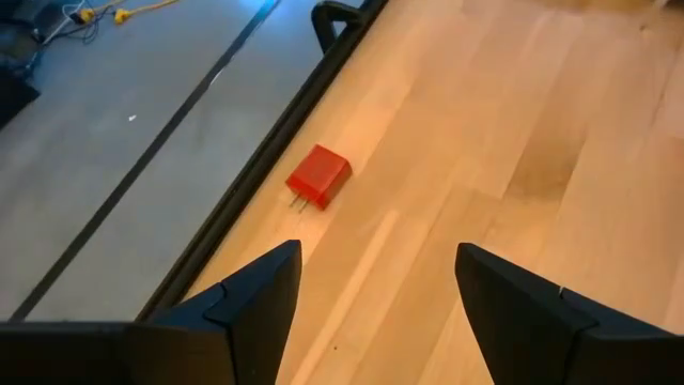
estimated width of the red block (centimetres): 5
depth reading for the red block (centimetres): 36
